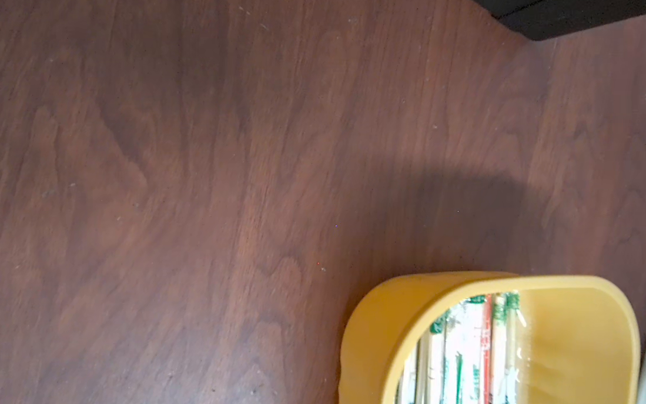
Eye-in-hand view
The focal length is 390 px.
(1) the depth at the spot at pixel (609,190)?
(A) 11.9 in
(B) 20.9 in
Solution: (A)
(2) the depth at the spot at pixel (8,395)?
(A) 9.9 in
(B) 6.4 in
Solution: (B)
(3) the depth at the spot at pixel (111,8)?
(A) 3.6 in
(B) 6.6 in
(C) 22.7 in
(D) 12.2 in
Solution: (B)
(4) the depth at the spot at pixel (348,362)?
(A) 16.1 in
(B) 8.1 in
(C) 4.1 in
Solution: (B)
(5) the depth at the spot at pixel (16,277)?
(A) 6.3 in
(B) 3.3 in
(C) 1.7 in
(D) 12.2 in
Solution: (A)
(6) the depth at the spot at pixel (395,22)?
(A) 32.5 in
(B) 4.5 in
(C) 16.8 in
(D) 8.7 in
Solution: (D)
